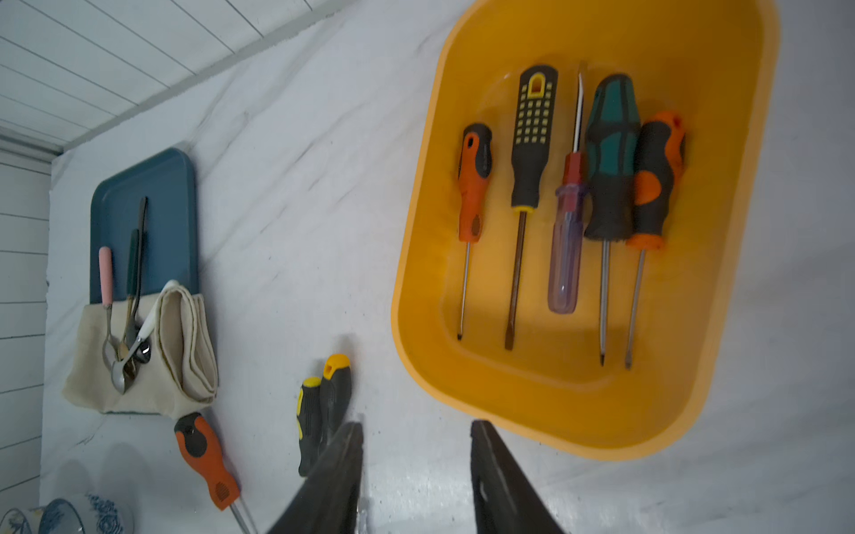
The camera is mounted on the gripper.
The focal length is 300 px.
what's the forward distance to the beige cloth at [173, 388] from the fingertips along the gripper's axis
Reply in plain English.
The fingertips would draw level with the beige cloth at [173, 388] after a forward move of 0.163 meters.
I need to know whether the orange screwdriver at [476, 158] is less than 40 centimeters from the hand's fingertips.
yes
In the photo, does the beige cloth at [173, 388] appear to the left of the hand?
yes
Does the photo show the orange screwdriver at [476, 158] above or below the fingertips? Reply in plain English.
The orange screwdriver at [476, 158] appears above the fingertips in the photo.
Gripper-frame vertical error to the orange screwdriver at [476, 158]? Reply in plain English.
The up/down move of the end effector in its own frame that lines it up with the orange screwdriver at [476, 158] is 0.056 meters up.
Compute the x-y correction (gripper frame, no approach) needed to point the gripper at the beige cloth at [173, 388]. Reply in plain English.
The in-plane displacement from the gripper axis to the beige cloth at [173, 388] amounts to 0.256 meters left and 0.158 meters down.
